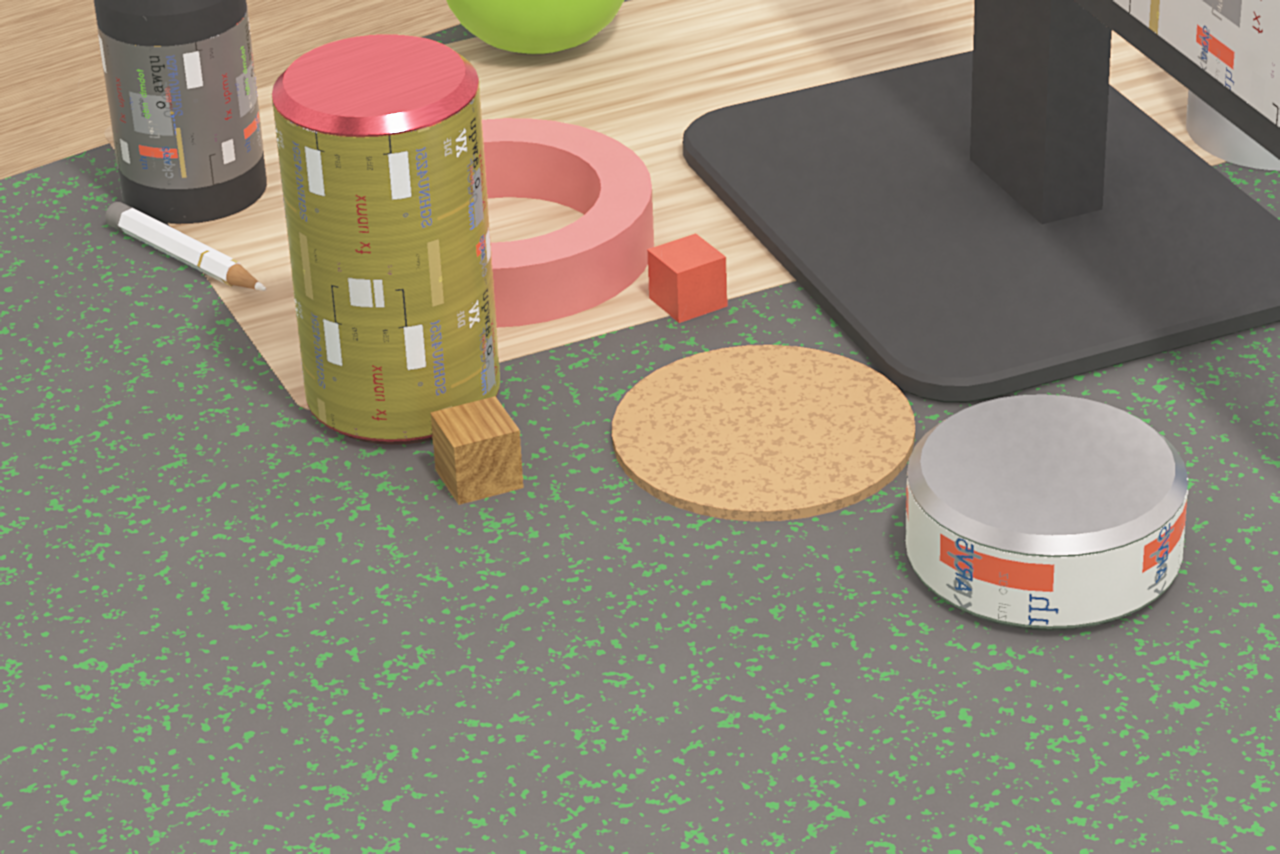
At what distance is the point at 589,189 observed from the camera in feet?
3.730

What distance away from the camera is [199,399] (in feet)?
3.445

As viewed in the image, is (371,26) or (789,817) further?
(371,26)

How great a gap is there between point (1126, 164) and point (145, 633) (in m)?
0.422

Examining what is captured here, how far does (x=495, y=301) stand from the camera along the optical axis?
3.530 ft

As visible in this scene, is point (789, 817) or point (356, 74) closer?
point (789, 817)

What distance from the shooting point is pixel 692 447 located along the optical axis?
1.007 m

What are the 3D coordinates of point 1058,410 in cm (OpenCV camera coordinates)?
(13.1, -0.5, 96.2)

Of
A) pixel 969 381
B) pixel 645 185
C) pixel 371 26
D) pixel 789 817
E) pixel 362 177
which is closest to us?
pixel 789 817

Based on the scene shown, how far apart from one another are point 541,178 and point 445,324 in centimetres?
16.8

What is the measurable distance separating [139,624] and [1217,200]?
0.428 meters

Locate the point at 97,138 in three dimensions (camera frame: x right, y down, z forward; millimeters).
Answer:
(-455, -242, 2583)

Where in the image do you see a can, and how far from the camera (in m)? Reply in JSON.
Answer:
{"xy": [1046, 512], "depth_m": 0.916}

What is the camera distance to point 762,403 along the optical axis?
40.48 inches

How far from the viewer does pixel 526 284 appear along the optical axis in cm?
107.4

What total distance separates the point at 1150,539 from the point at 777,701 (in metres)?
0.121

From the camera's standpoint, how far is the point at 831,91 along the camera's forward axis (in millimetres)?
1202

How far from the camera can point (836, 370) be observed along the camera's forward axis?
1.044m
